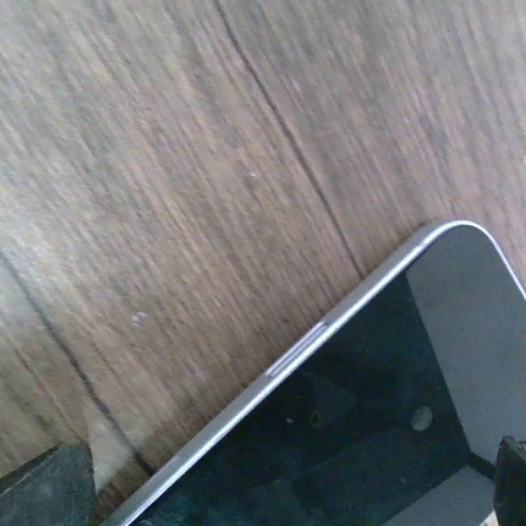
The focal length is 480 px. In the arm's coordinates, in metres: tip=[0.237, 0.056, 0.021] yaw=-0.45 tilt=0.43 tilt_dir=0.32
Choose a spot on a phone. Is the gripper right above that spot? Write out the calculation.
Phone: pixel (345, 471)
Going straight down, the gripper lands at: (278, 452)
Offset right in the picture ≈ 0.016 m
Offset up in the picture ≈ -0.008 m
Picture right, in the arm's axes = (cos(yaw), sin(yaw)) = (cos(-0.45), sin(-0.45)) = (0.900, -0.435)
Picture up, in the arm's axes = (-sin(yaw), cos(yaw)) = (0.435, 0.900)
Move = offset right × picture right + offset up × picture up = 0.016 × (0.900, -0.435) + (-0.008) × (0.435, 0.900) = (0.011, -0.014) m
Target = tip + move = (0.237, 0.056) + (0.011, -0.014) = (0.248, 0.042) m
Length of the move = √(0.011² + (-0.014)²) = 0.018 m
Lined up (within 0.02 m)? 0.018 < 0.02, so yes
